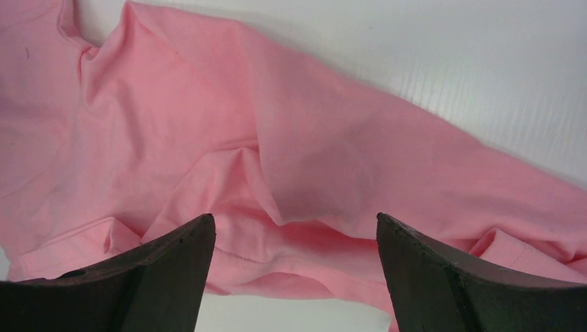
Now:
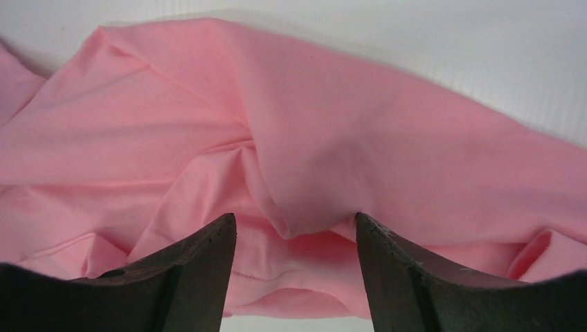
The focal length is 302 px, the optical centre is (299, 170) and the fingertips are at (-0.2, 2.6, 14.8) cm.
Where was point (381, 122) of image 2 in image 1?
[366, 132]
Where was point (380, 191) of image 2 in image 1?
[362, 191]
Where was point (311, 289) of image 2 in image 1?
[299, 274]
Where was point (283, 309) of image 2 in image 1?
[275, 290]
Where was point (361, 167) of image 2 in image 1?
[347, 169]
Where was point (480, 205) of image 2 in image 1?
[441, 207]
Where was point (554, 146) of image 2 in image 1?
[503, 159]
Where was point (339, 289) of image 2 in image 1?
[324, 274]
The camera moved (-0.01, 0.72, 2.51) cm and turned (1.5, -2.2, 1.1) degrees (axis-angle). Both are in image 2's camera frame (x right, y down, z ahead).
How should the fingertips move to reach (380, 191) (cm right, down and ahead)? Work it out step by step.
Same point in image 1: (362, 191)
Lens distortion: small, but the point shifts too little to triangulate reliably
Estimated depth ≈ 16.6 cm
Right of the camera = (x - centre x) · depth / focal length = (380 - 299) · 16.6 / 302 = 4.5 cm
Down from the camera = (y - centre y) · depth / focal length = (191 - 170) · 16.6 / 302 = 1.2 cm
From the fingertips = (right, down, depth) - fingertips = (4.5, 1.2, 16.6) - (-0.2, 2.6, 14.8) = (4.7, -1.4, 1.8) cm
If I closed now, would that point be between the fingertips? no
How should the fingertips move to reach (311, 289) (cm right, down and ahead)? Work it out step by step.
Same point in image 1: (299, 274)
Lens distortion: small
Corrected for the turn = (299, 274) rotated by (-1.5, 2.2, -1.1) degrees = (313, 283)
Parallax in y = 283 - 289 = -6 px, too small to triangulate
Estimated depth ≈ 18.2 cm
Right of the camera = (x - centre x) · depth / focal length = (311 - 299) · 18.2 / 302 = 0.7 cm
Down from the camera = (y - centre y) · depth / focal length = (289 - 170) · 18.2 / 302 = 7.2 cm
From the fingertips = (right, down, depth) - fingertips = (0.7, 7.2, 18.2) - (-0.2, 2.6, 14.8) = (0.9, 4.6, 3.4) cm
If I closed now, would that point be between the fingertips? no
